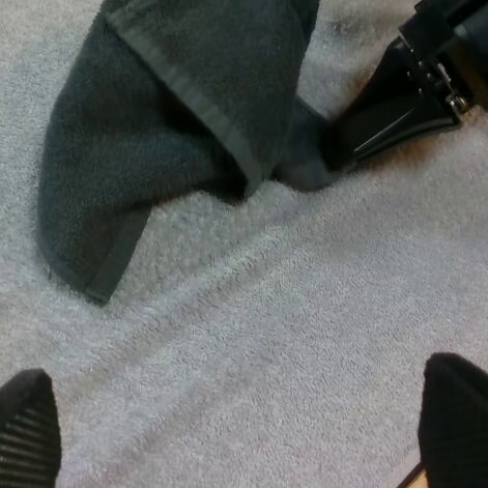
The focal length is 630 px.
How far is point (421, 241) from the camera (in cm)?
39.8
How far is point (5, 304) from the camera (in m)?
0.337
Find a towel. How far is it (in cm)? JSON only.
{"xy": [179, 104], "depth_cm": 34.9}
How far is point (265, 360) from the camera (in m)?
0.349
